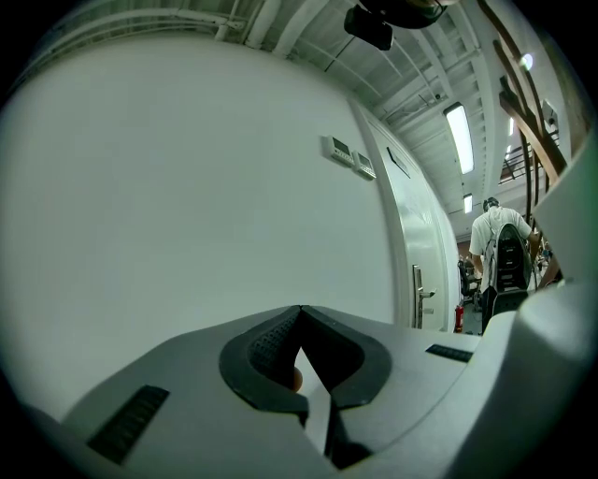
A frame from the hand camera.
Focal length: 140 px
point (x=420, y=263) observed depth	57.3 centimeters
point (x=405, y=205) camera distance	60.7 centimeters
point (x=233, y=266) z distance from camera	18.2 centimeters
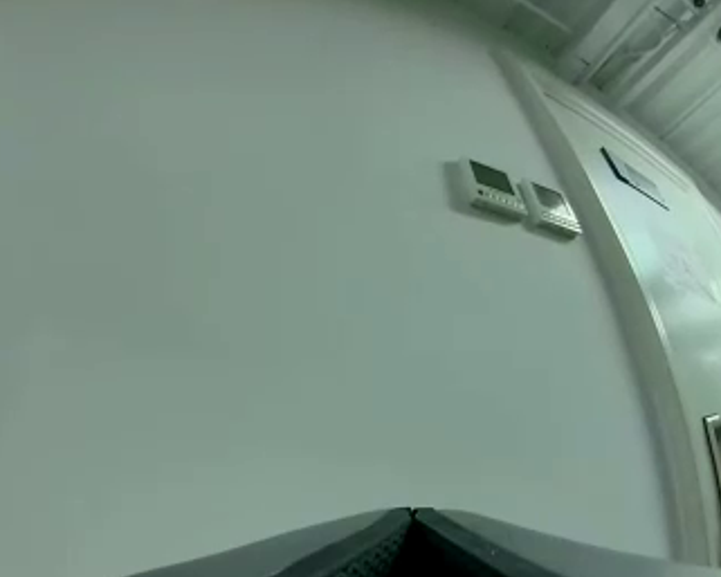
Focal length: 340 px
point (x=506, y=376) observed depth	29.3 centimeters
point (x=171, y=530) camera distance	16.6 centimeters
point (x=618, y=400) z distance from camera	32.4 centimeters
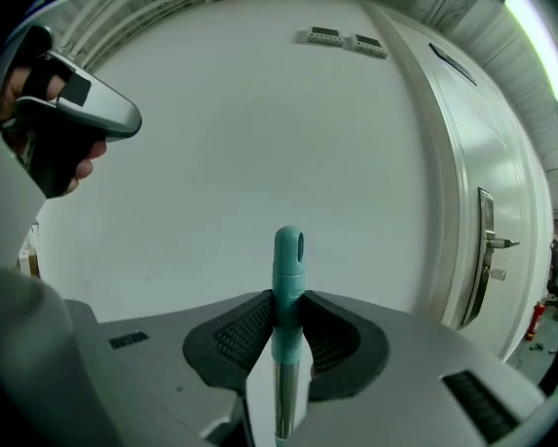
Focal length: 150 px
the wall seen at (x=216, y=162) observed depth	20.0 centimeters
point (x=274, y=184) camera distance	19.3 centimeters
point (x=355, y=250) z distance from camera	18.4 centimeters
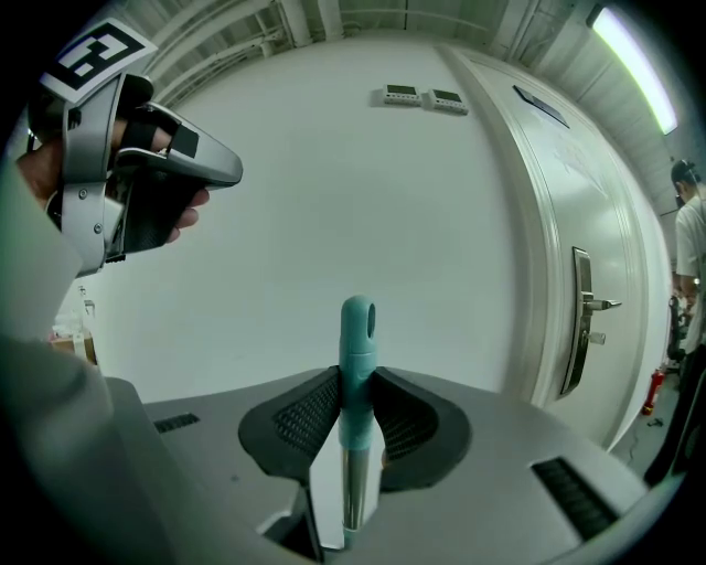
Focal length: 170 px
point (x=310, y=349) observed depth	23.6 centimeters
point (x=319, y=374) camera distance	9.1 centimeters
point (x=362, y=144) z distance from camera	25.3 centimeters
